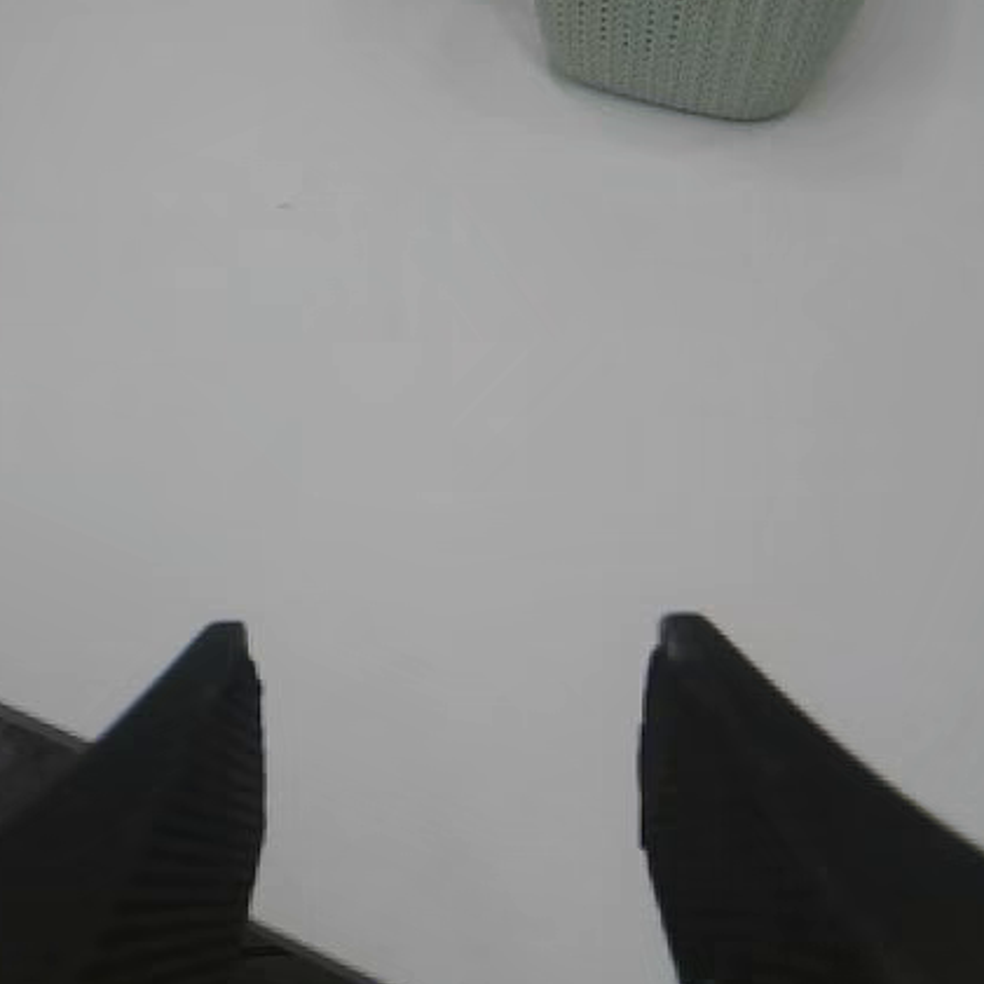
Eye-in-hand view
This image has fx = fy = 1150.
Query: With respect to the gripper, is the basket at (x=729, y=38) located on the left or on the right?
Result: right
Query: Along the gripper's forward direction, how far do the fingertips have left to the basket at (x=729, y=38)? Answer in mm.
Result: 401 mm
